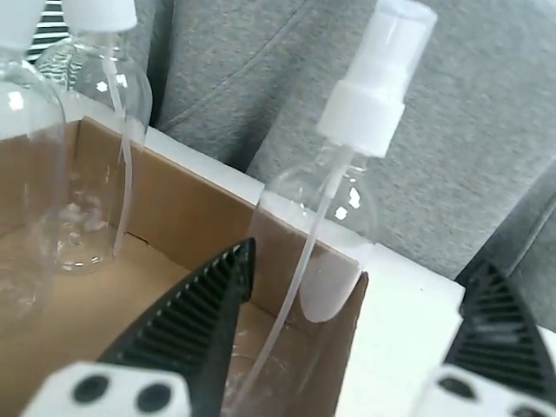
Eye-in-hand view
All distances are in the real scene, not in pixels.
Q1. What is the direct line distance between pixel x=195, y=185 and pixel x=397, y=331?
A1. 5.6 in

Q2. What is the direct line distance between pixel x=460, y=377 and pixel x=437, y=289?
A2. 8.6 in

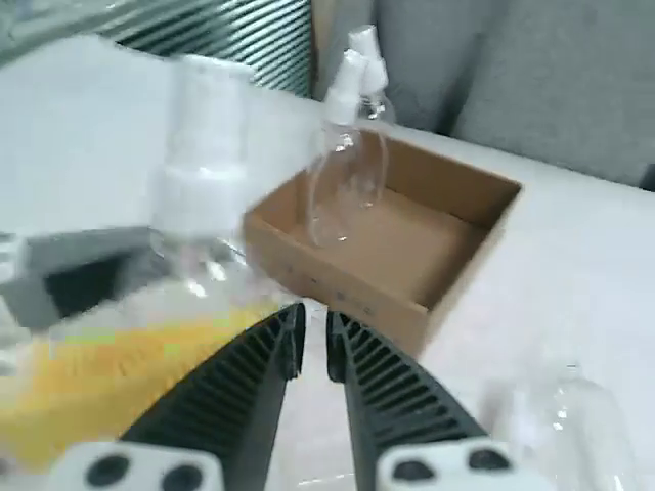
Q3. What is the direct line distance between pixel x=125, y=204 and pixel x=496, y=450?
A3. 16.3 in

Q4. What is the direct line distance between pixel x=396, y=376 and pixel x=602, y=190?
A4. 15.6 in

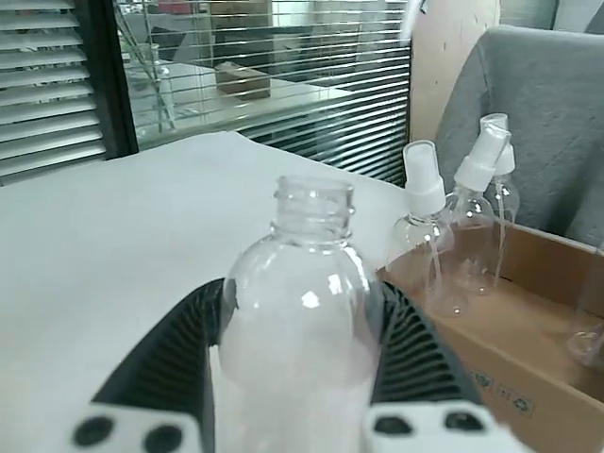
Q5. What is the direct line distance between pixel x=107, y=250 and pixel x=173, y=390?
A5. 15.5 in

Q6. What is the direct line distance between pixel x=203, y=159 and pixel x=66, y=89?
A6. 9.5 in

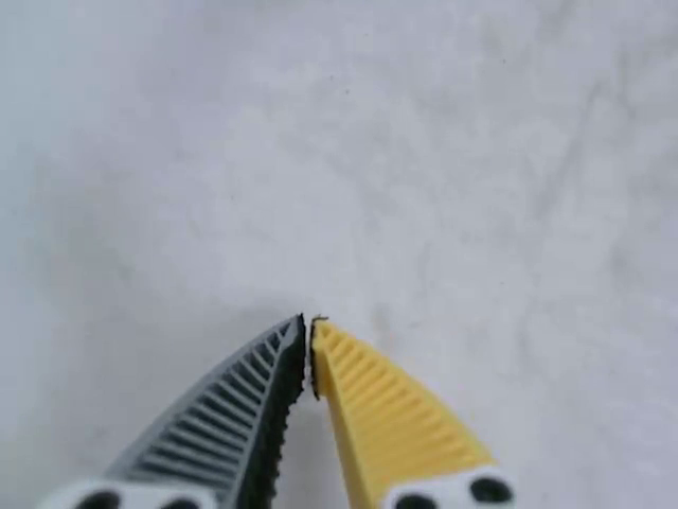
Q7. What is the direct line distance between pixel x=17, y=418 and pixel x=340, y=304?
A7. 4.4 in

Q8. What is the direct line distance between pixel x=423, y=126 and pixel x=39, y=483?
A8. 6.4 in

